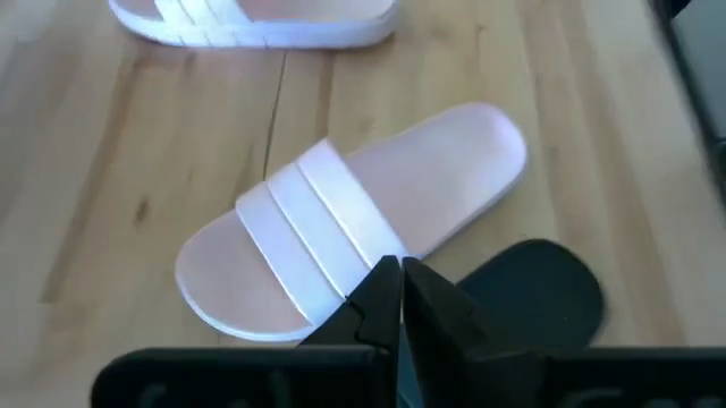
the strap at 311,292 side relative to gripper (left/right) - left
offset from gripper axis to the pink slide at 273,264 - 7 cm to the left and 5 cm down
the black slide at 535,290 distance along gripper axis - 12 cm
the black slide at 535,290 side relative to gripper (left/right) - right
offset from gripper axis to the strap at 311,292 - 4 cm to the left and 6 cm down
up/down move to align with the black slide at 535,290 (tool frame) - 8 cm down
